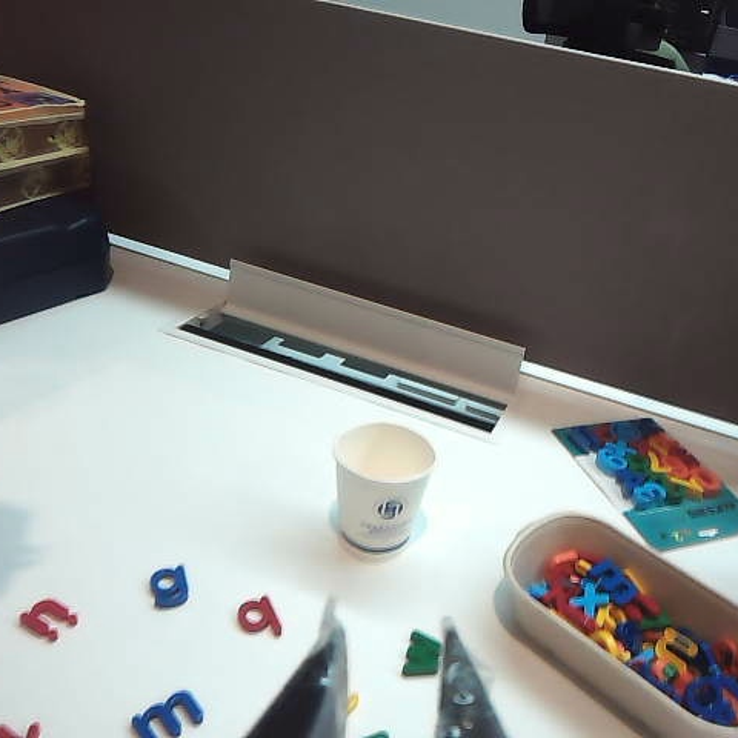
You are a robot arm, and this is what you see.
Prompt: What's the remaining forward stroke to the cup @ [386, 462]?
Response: 355 millimetres

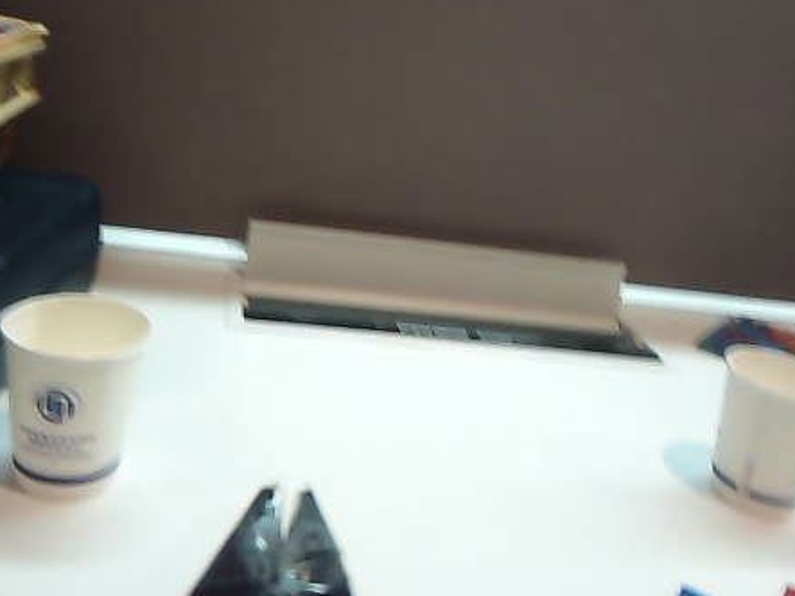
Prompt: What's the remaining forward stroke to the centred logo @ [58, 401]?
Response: 231 millimetres

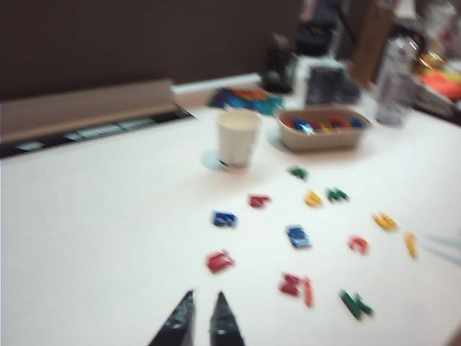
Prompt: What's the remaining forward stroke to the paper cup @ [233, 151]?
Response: 398 millimetres

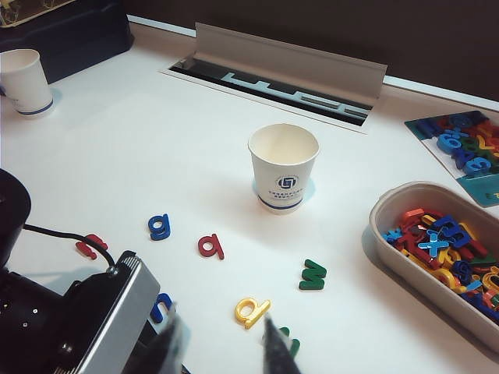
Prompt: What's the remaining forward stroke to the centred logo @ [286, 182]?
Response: 255 millimetres

